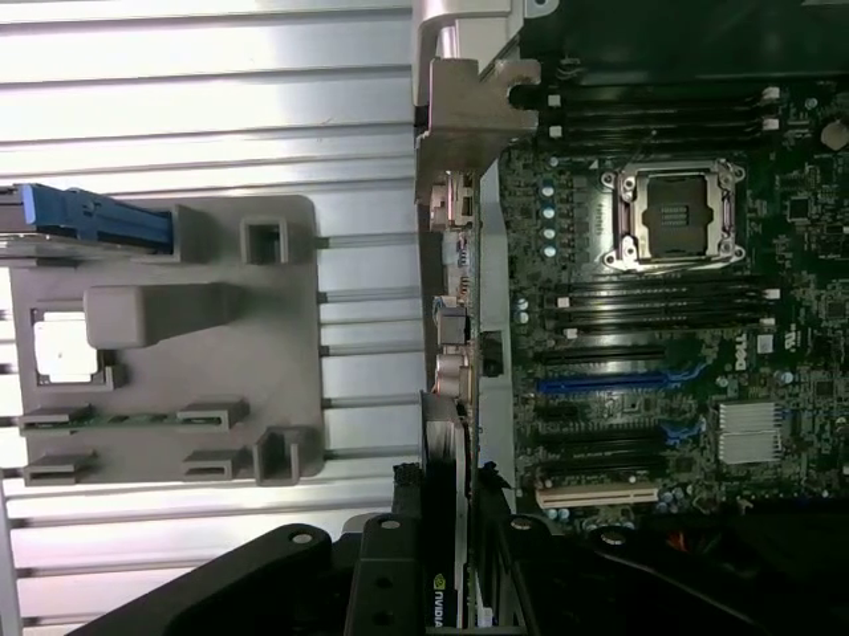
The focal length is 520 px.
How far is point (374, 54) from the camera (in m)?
0.37
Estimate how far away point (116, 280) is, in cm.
37.2
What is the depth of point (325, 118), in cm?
37.4
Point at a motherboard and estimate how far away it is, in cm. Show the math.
Position in the image: (677, 219)
Edges: (673, 88), (673, 513)
Apparent size = 513 − 88 = 425 px
Real size ≈ 30.1 cm
Depth = focal length × real size / apparent size = 520 × 30.1 / 425 = 36.8 cm
